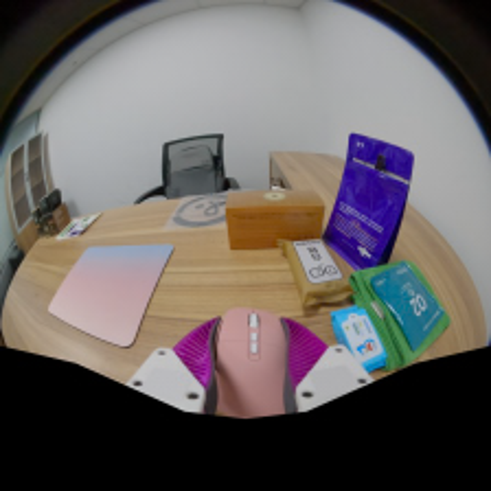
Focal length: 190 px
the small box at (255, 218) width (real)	3in
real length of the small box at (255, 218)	6in
